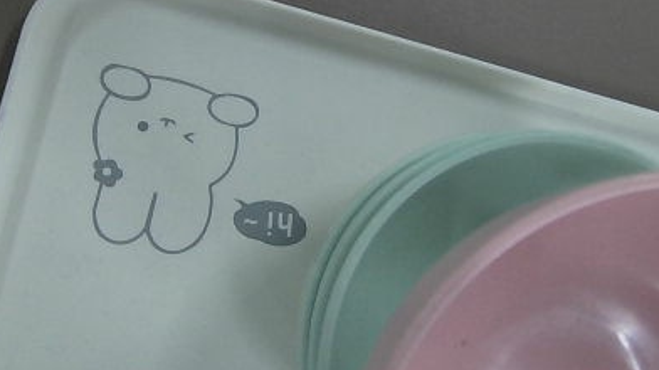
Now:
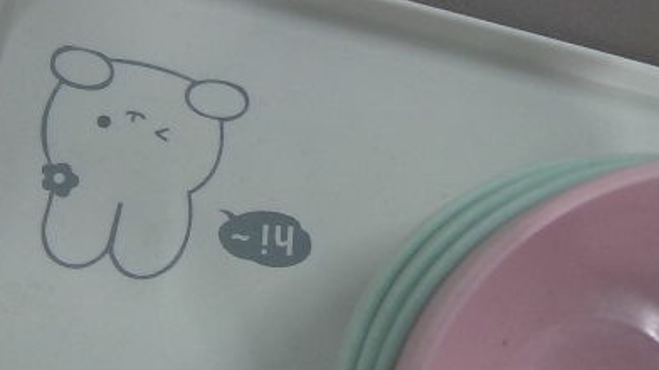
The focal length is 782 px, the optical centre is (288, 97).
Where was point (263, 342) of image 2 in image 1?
[267, 304]
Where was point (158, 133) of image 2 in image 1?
[186, 136]
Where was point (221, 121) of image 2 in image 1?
[236, 128]
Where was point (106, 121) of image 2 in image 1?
[145, 126]
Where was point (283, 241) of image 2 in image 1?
[284, 225]
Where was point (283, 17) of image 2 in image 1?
[287, 44]
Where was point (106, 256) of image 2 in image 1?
[144, 235]
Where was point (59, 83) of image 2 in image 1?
[107, 94]
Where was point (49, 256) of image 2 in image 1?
[99, 234]
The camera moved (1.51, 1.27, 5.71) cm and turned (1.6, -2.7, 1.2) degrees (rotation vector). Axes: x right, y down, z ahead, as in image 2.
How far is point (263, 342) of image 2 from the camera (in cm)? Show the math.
Match in image 1: (267, 304)
Lens distortion: small
Without the rotation = (267, 304) rotated by (-1.6, 2.7, -1.2) degrees = (308, 328)
Shift in x = 308 - 263 = 45 px
Pixels from centre = 308 - 288 = 20 px
Depth = (focal length * move right - pixels from centre * move ahead) / shift = (782 * 1.51 - 20 * 5.71) / 45 = (1180.82 - 114.2) / 45 = 1066.62 / 45 = 23.7 cm
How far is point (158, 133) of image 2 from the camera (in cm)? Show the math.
Match in image 1: (186, 136)
Lens distortion: small
Without the rotation = (186, 136) rotated by (-1.6, 2.7, -1.2) degrees = (224, 159)
Shift in x = 224 - 158 = 66 px
Pixels from centre = 224 - 288 = -64 px
Depth = (focal length * move right - pixels from centre * move ahead) / shift = (782 * 1.51 - (-64) * 5.71) / 66 = (1180.82 - (-365.44)) / 66 = 1546.26 / 66 = 23.4 cm
